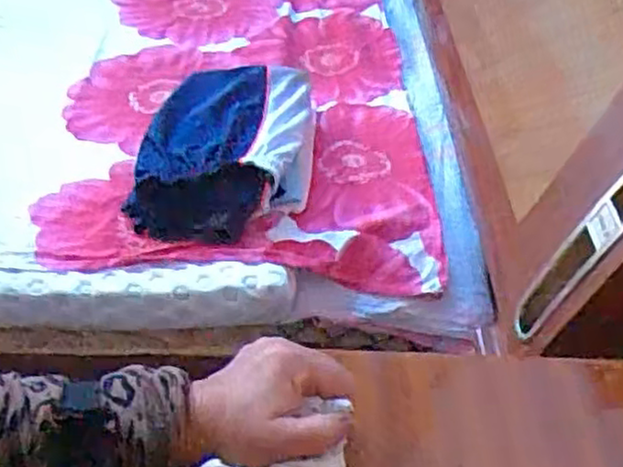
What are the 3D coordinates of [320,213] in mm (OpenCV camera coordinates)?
(10, -24, 874)

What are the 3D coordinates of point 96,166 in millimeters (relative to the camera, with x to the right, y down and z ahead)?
(-279, -87, 917)

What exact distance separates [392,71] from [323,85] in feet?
0.405

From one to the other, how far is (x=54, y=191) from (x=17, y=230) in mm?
72

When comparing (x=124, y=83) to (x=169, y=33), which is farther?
(x=169, y=33)

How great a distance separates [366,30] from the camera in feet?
3.942

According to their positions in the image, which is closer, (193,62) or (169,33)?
(193,62)

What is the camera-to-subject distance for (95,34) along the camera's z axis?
1.191m

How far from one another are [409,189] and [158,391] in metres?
0.572

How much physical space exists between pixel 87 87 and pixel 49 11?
0.855ft

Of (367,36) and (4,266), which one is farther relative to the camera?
(367,36)

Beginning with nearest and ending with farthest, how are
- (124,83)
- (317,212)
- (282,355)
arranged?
(282,355), (317,212), (124,83)

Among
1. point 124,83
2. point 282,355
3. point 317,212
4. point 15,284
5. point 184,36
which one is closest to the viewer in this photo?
point 282,355

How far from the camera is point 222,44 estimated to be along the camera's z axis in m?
1.139

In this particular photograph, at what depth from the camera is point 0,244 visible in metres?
0.807

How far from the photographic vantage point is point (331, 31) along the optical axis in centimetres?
120.3

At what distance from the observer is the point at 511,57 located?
0.997 m

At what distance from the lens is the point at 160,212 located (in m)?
0.839

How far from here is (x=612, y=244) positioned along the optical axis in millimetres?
590

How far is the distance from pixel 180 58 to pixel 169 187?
1.075 feet

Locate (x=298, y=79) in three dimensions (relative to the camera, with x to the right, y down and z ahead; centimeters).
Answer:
(-1.8, -21.4, 99.0)

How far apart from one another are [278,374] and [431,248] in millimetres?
489

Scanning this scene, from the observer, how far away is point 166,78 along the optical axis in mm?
1053
